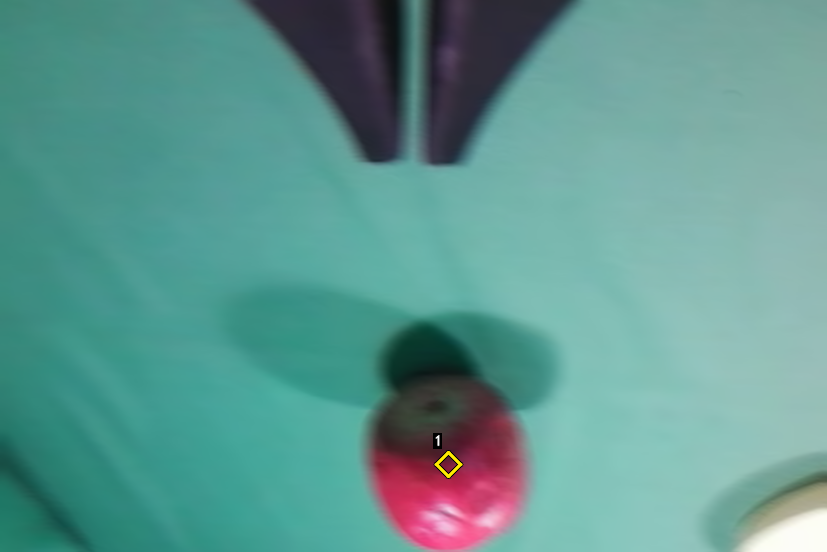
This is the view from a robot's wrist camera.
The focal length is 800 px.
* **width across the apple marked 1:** 75mm
